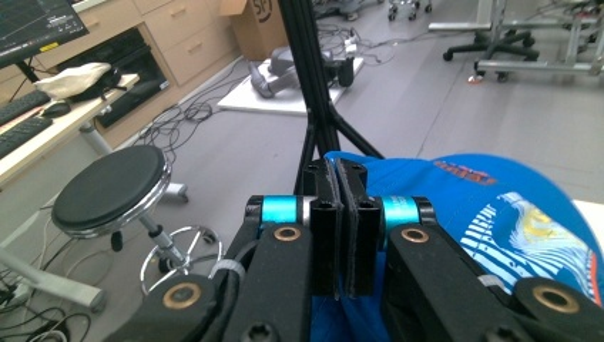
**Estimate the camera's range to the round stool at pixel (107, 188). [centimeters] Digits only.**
81.7

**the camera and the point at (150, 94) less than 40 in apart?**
no

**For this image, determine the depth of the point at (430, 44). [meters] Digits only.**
2.196

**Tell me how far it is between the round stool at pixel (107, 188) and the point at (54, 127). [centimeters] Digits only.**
42.2

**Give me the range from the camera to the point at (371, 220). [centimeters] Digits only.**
8.1

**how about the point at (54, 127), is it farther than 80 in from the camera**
no

